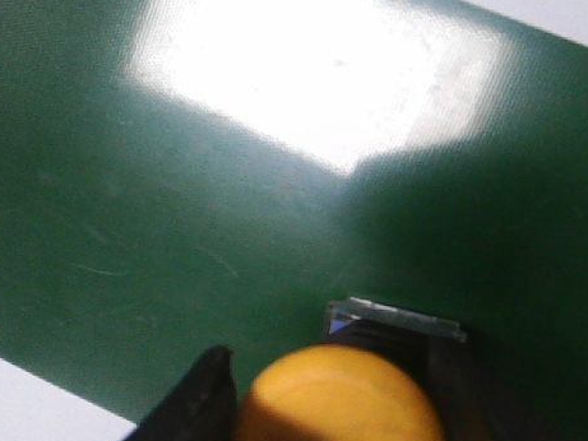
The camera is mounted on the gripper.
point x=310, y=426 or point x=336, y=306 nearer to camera point x=310, y=426
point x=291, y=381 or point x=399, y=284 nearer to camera point x=291, y=381
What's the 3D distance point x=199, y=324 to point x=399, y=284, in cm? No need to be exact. about 6 centimetres
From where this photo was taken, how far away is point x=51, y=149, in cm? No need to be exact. about 20 centimetres
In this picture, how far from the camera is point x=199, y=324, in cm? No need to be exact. about 19 centimetres
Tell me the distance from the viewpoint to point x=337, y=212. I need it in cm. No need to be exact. about 17 centimetres
